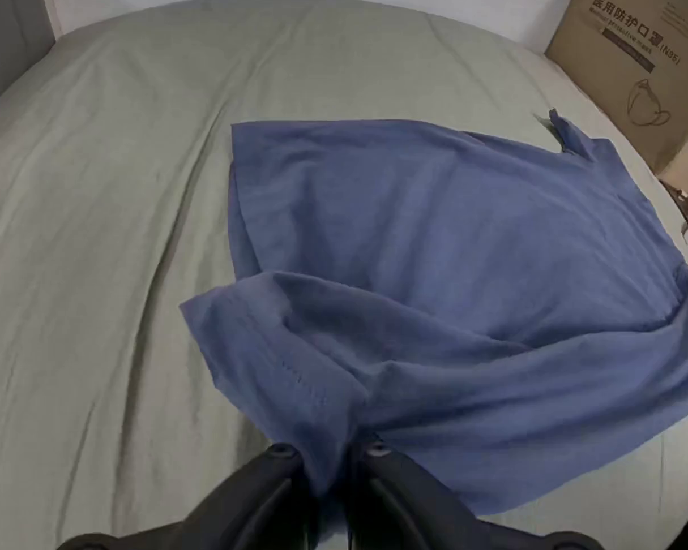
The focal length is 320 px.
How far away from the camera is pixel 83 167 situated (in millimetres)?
232

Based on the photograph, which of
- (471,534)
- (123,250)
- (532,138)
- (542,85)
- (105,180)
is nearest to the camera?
(471,534)

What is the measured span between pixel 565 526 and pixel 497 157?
13.43 inches

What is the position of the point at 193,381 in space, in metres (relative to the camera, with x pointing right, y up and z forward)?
(-0.086, -0.060, 0.163)

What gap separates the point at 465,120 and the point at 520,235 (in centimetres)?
19.3

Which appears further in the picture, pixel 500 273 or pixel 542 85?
pixel 542 85

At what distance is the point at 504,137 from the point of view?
36.1 cm

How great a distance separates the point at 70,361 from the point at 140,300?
6.4 centimetres

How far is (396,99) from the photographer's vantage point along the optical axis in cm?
35.5

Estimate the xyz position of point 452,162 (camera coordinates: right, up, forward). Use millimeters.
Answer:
(105, 110, 291)

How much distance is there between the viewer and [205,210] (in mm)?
224

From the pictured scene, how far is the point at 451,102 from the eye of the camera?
1.251ft

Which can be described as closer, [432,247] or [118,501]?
[118,501]

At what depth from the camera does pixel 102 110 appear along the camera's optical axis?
28.2cm

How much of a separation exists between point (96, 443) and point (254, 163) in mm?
235

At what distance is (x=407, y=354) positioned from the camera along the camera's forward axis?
183 mm

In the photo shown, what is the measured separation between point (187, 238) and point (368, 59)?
39.0 cm

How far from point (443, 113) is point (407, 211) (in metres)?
0.203

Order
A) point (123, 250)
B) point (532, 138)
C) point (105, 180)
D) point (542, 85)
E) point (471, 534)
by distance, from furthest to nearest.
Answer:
1. point (542, 85)
2. point (532, 138)
3. point (105, 180)
4. point (123, 250)
5. point (471, 534)

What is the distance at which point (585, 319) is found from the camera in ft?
0.720

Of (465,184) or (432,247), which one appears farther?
(465,184)

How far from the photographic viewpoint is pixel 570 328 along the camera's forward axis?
0.214m

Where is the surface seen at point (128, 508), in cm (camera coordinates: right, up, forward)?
(-11.8, -12.7, 11.8)
